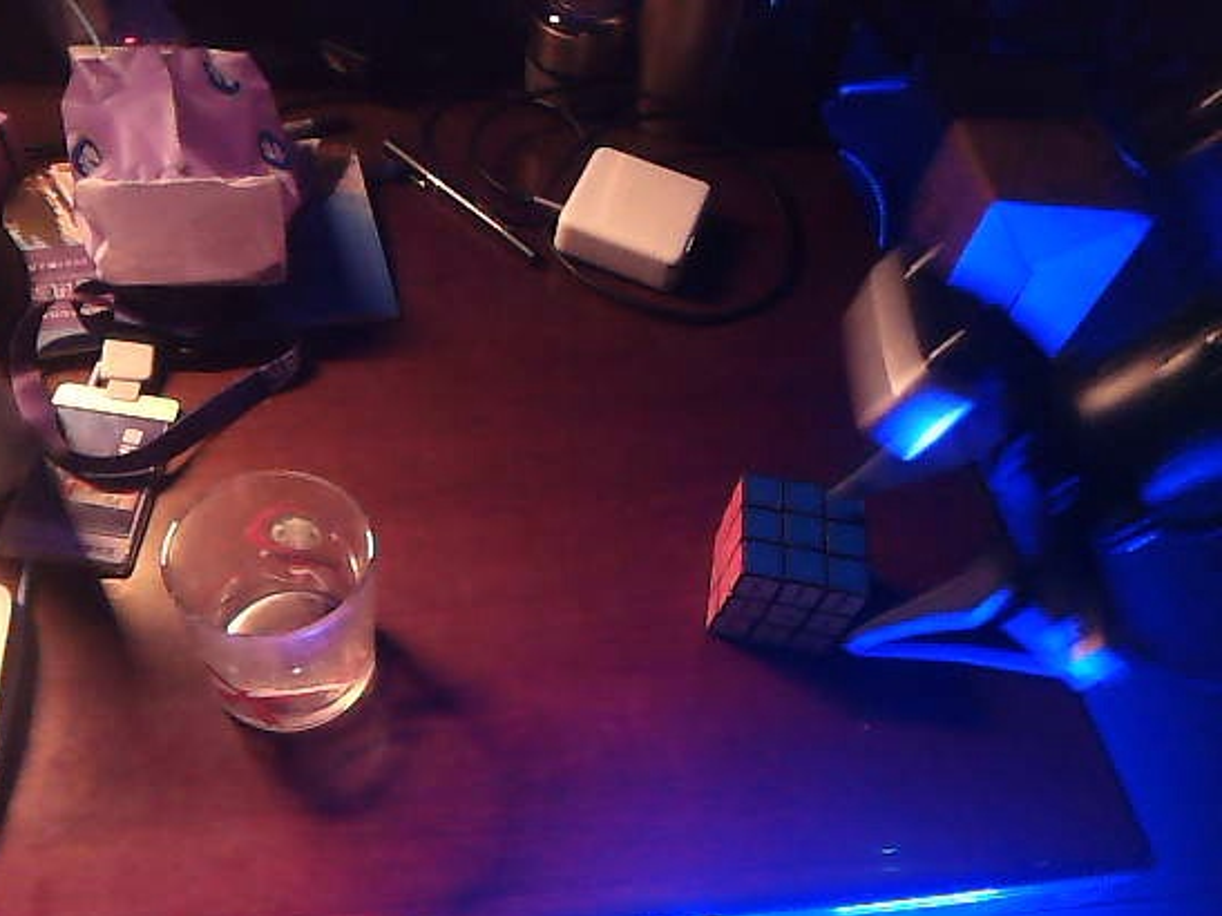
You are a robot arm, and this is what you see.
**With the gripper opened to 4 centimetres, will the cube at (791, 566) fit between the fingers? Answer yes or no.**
No

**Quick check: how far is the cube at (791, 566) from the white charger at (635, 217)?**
Roughly 27.1 centimetres

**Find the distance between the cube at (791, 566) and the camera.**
Roughly 44.8 centimetres

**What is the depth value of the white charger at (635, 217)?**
Roughly 61.5 centimetres

